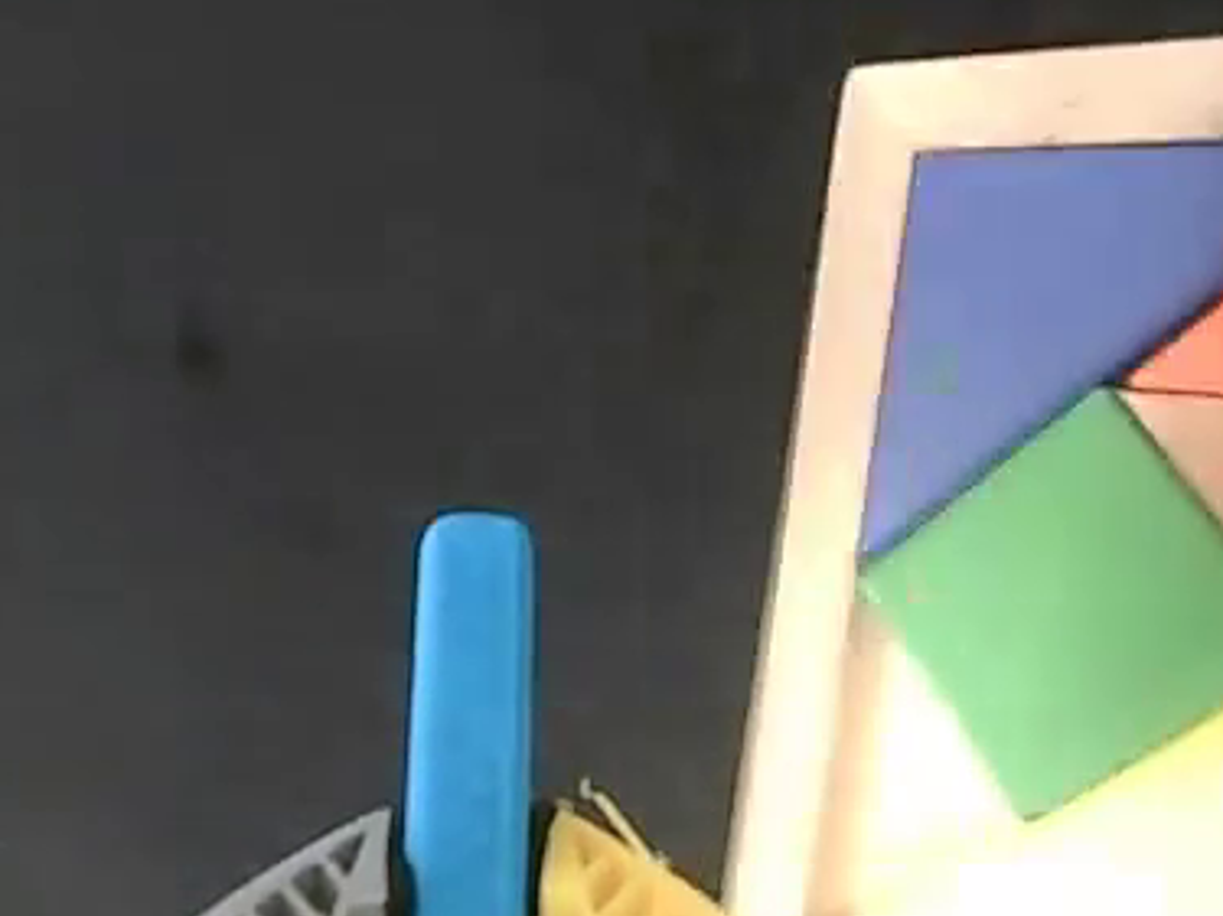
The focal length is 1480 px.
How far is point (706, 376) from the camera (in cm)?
20.4
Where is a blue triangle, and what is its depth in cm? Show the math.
Location: (1058, 265)
Endpoints: (978, 151), (1136, 363)
Size in the image = sqrt((1136 - 978)^2 + (363 - 151)^2) = 264 px
True size ≈ 3.2 cm
Depth = focal length * true size / size in the image = 1480 * 3.2 / 264 = 17.9 cm
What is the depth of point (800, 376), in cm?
19.5
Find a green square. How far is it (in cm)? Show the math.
Location: (1081, 607)
Endpoints: (957, 709), (1211, 515)
Size in the image = sqrt((1211 - 957)^2 + (709 - 515)^2) = 320 px
True size ≈ 3.6 cm
Depth = focal length * true size / size in the image = 1480 * 3.6 / 320 = 16.6 cm
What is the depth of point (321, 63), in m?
0.245
